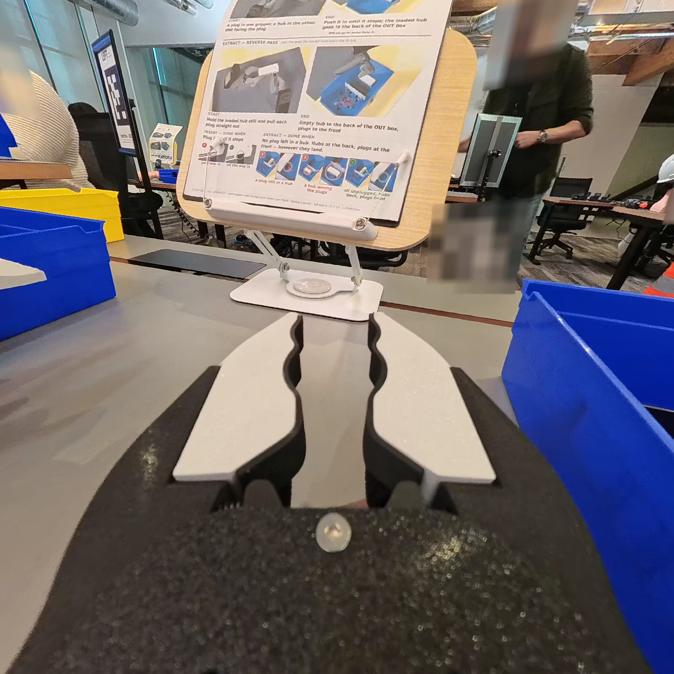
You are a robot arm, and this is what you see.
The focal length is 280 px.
- Can you tell if the spot at x=456, y=539 is closer to the camera than the spot at x=162, y=28? Answer yes or no.
- Yes
- Guess how far the spot at x=272, y=465 is from the lens. Use centimeters. Round it.
- Roughly 7 cm.
- Tell me the distance from the viewpoint to the spot at x=369, y=484. Use centimeters. Round it.
- Roughly 19 cm.
- What distance is the spot at x=158, y=265 from the camera at, in centimeters? Round it.
- Its depth is about 54 cm.
- For this image, is the spot at x=10, y=279 less than 10 cm away from the camera? Answer yes or no.
- No
